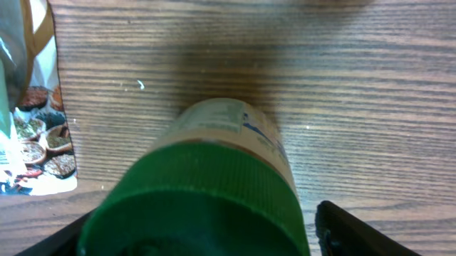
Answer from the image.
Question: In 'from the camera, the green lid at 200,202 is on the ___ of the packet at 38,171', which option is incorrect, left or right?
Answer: left

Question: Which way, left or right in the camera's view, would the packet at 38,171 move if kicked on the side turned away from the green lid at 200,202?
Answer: right

